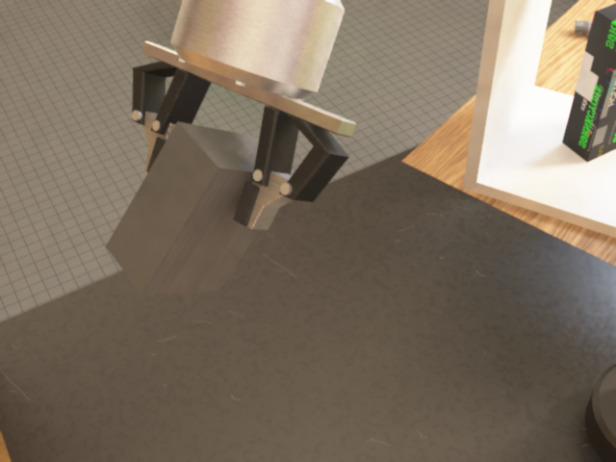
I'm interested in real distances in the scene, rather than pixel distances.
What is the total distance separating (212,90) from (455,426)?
1.627m

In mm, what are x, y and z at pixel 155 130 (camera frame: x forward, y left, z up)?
(349, 67, 44)

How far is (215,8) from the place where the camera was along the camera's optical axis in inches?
11.75

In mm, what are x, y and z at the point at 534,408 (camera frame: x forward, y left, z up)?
(658, -187, -146)

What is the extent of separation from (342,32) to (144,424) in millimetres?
1825

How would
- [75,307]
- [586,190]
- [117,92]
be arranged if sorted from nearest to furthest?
[75,307]
[586,190]
[117,92]

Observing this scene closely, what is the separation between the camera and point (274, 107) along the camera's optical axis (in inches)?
12.36

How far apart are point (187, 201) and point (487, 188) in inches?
22.15

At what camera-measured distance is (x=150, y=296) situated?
0.756 metres

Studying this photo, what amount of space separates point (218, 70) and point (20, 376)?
48.8cm

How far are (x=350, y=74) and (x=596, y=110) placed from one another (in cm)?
141.2

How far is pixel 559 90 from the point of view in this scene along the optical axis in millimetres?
953

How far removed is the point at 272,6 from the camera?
0.968ft

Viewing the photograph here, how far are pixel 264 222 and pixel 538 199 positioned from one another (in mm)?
547

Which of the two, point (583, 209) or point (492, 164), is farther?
point (492, 164)

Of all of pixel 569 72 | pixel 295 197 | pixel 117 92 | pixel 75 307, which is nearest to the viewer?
pixel 295 197

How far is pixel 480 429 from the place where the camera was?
2.122ft

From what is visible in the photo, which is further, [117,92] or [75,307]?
[117,92]

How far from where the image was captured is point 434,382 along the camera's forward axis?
67.9 cm

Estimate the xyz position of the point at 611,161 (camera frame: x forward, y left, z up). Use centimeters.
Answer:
(84.3, -32.1, 7.4)

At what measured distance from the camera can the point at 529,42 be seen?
32.72 inches

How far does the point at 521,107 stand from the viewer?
35.89 inches
